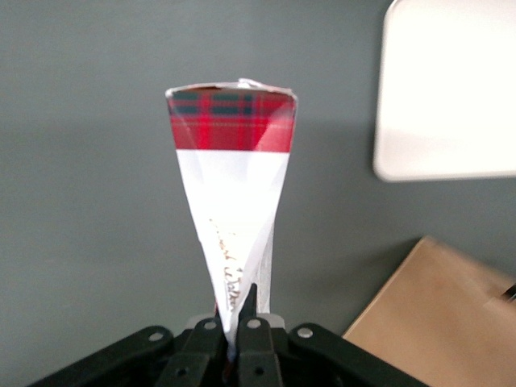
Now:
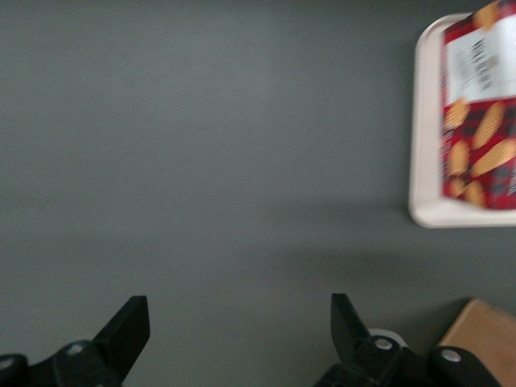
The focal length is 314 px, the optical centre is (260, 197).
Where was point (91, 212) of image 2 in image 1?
[95, 173]
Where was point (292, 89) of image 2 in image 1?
[274, 56]
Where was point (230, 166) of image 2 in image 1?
hidden
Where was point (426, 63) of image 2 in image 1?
[398, 29]
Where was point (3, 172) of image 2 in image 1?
[7, 137]
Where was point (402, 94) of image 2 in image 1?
[375, 60]
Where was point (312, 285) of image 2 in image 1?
[294, 230]
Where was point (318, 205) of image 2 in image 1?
[299, 162]
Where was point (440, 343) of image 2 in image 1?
[398, 272]
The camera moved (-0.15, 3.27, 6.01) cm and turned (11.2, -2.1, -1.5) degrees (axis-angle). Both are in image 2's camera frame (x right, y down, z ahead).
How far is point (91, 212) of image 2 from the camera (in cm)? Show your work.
Same point in image 1: (95, 173)
Lens distortion: small
Corrected for the turn = (95, 173) rotated by (-11.2, 2.1, 1.5) degrees = (109, 230)
Shift in x = 109 - 91 = 18 px
Pixels from centre = 109 - 260 = -151 px
Depth = (focal length * move right - pixels from centre * move ahead) / shift = (314 * (-0.15) - (-151) * 6.01) / 18 = (-47.1 - (-907.51)) / 18 = 860.41 / 18 = 47.8 cm
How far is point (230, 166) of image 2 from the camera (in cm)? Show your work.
Same point in image 1: hidden, so can't triangulate
Estimated depth ~ 44.8 cm
